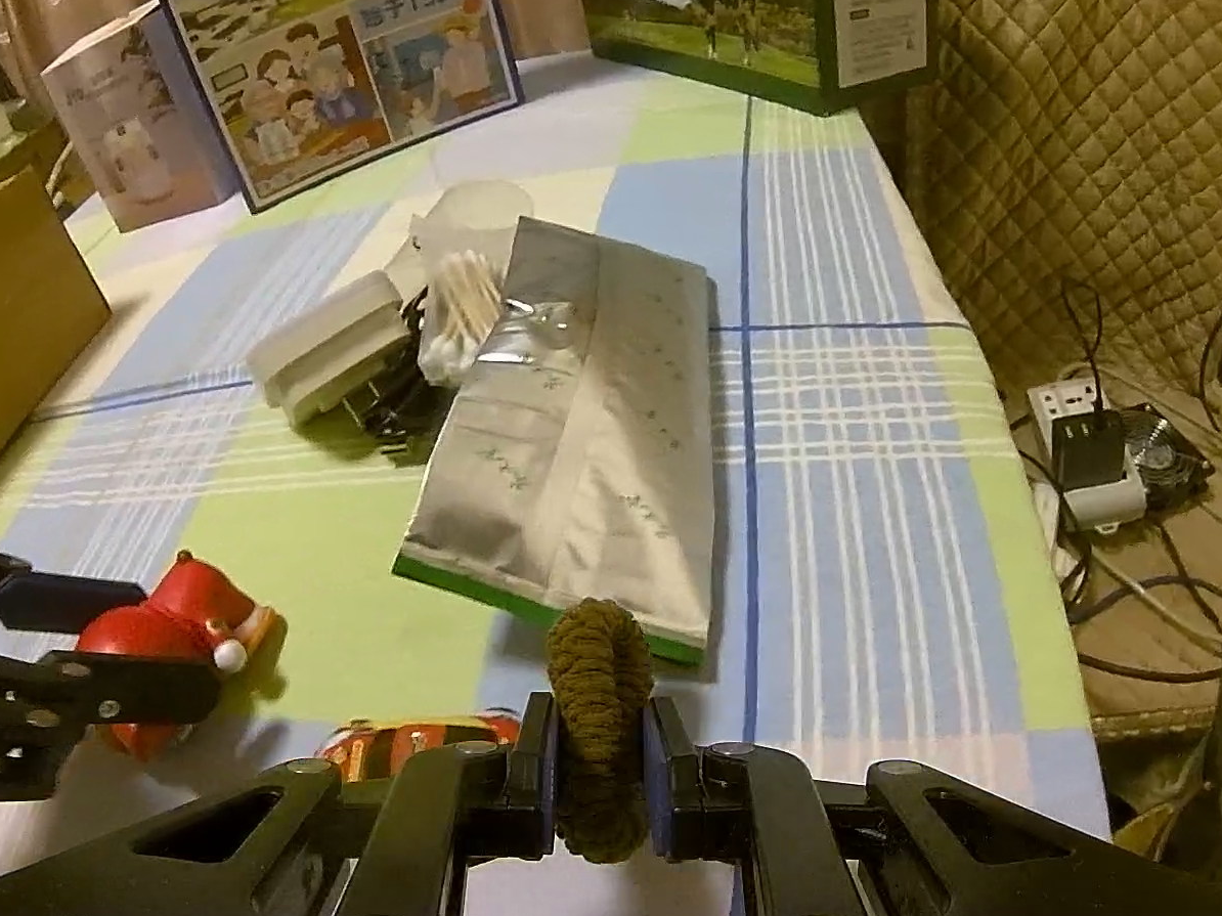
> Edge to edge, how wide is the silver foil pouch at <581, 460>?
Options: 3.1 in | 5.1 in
3.1 in
